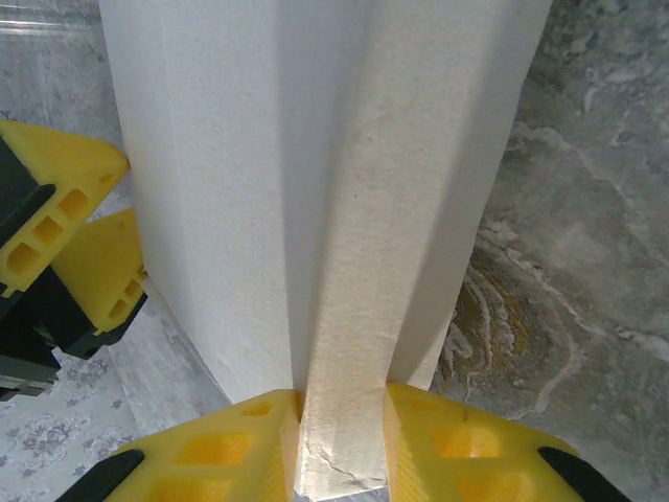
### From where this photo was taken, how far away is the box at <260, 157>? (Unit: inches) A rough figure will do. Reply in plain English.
The estimated depth of the box at <260, 157> from the camera is 3 inches.

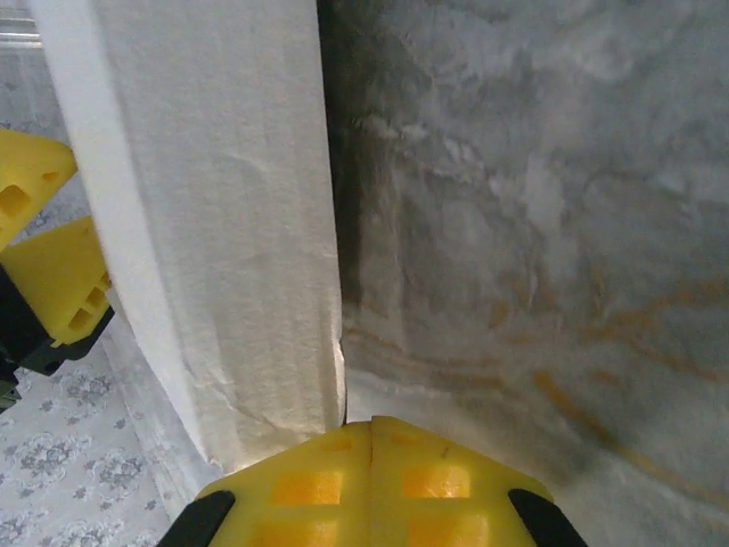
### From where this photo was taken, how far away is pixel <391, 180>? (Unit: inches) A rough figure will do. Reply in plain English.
The estimated depth of pixel <391, 180> from the camera is 3 inches.

